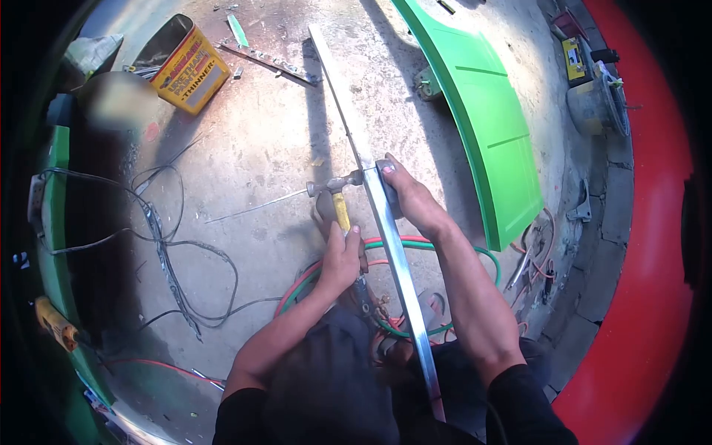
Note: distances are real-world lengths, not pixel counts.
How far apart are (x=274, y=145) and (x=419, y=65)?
0.477 m

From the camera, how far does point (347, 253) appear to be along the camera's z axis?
37.0 centimetres

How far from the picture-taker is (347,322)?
35.1 cm

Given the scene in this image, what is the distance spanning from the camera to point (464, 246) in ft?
0.949

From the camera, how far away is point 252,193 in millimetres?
514

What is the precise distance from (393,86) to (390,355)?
783 mm

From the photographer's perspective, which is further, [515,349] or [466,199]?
[466,199]

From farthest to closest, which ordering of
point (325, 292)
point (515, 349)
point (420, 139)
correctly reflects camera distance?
point (420, 139), point (325, 292), point (515, 349)

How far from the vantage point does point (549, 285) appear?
29.12 inches

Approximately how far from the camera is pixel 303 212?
54.6 cm

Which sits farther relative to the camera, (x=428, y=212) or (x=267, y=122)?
(x=267, y=122)

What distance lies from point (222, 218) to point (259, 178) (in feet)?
0.473

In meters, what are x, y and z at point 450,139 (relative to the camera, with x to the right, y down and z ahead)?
(0.279, -0.263, 0.568)

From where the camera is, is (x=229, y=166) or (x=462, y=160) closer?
(x=229, y=166)

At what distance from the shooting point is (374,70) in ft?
1.622

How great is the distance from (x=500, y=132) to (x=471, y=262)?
1.492 feet

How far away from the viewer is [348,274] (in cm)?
36.8

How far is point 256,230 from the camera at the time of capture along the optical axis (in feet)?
1.753

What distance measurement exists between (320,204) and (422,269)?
1.134 feet

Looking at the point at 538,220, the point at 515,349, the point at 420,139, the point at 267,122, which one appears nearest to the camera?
the point at 515,349

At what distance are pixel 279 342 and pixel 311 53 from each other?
0.664 m

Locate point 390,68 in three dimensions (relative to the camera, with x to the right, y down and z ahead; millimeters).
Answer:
(104, -447, 498)

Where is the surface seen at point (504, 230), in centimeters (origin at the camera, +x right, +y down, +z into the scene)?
(40.6, -0.3, 51.1)
